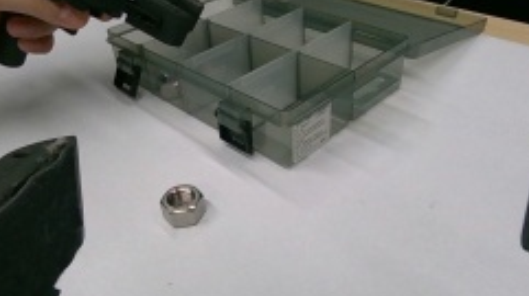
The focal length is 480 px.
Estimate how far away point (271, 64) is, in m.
0.315
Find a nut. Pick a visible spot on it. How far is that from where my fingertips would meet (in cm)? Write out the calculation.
Where the fingertips would meet: at (291, 145), depth ~ 11.2 cm
Nut: at (181, 200), depth ~ 26.4 cm
Ahead = object depth - fingertip depth = 26.4 - 11.2 = 15.2 cm
Right of the fingertips ~ -4.9 cm
Down from the fingertips ~ 3.9 cm
Total distance = sqrt(ahead**2 + right**2 + down**2) = sqrt(15.2**2 + (-4.9)**2 + 3.9**2) = 16.4 cm
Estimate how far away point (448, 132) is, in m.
0.308
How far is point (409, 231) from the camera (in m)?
0.242
